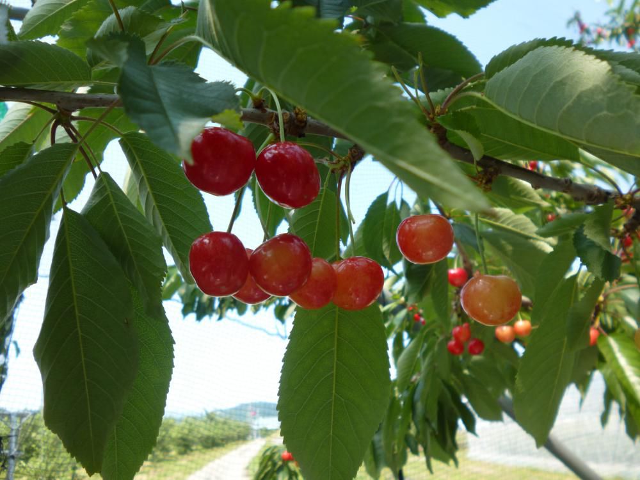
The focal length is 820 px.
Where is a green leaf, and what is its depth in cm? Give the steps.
Pixel: (85, 343)
Opposite edges: (79, 214), (89, 473)
Size in the image = √((89 − 79)² + (473 − 214)²) = 259 px
Actual size ≈ 9.2 cm
Distance from the camera = focal length × actual size / size in the image = 820 × 9.2 / 259 = 29.1 cm
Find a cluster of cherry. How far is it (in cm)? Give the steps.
Pixel: (281, 249)
Opposite edges: (196, 136), (346, 309)
Size in the image = √((346 − 196)² + (309 − 136)²) = 229 px
Actual size ≈ 7.6 cm
Distance from the camera = focal length × actual size / size in the image = 820 × 7.6 / 229 = 27.2 cm
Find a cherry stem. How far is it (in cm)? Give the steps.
Pixel: (480, 244)
Opposite edges: (475, 214), (485, 274)
Size in the image = √((485 − 475)² + (274 − 214)²) = 61 px
Actual size ≈ 2.7 cm
Distance from the camera = focal length × actual size / size in the image = 820 × 2.7 / 61 = 36.3 cm
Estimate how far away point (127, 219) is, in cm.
31.0
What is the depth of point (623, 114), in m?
0.238
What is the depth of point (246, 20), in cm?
19.8
